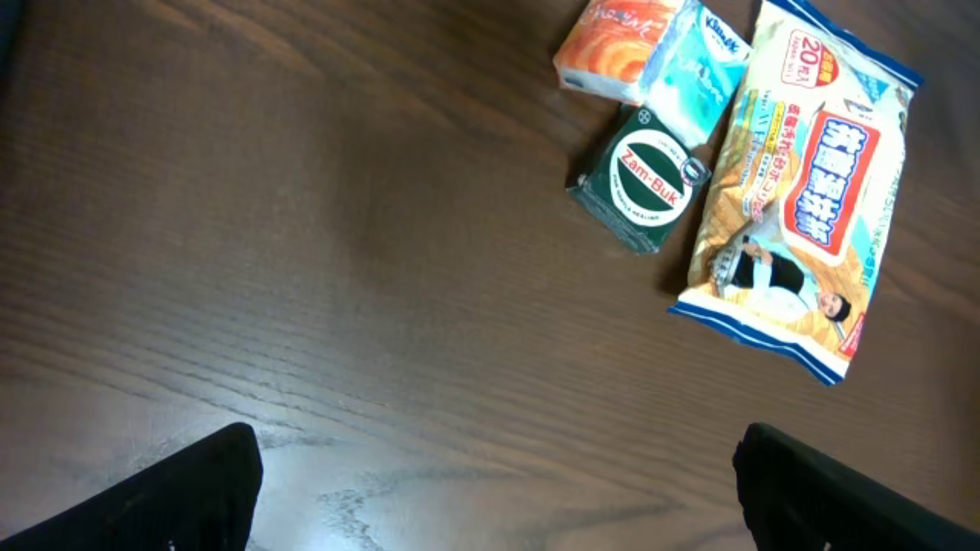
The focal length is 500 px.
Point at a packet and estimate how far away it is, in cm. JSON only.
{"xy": [804, 189], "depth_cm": 30.0}
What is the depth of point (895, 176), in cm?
30.6
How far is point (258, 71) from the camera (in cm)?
25.2
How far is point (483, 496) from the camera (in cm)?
28.6
